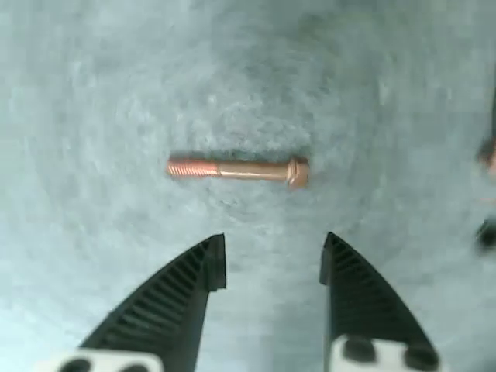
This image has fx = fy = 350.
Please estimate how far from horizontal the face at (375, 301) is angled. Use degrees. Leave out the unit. 84
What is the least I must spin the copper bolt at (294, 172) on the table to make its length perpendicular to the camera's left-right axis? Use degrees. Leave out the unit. 81
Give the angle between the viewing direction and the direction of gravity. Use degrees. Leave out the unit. 24
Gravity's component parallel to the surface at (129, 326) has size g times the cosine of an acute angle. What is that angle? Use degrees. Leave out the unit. 5
